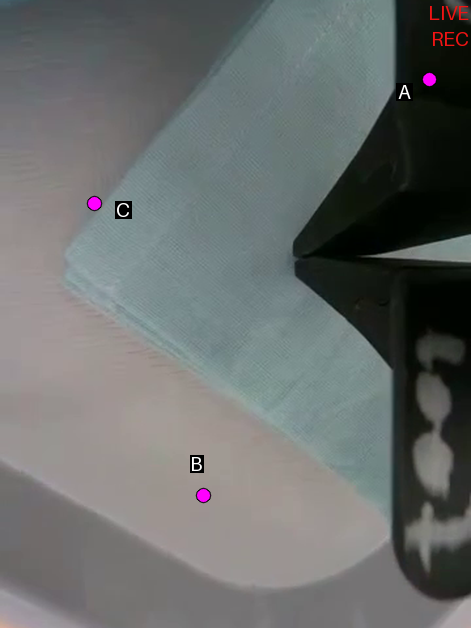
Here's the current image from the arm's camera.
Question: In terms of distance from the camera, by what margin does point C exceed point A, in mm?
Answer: 72 mm.

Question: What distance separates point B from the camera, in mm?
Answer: 129 mm.

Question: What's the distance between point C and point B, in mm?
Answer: 89 mm.

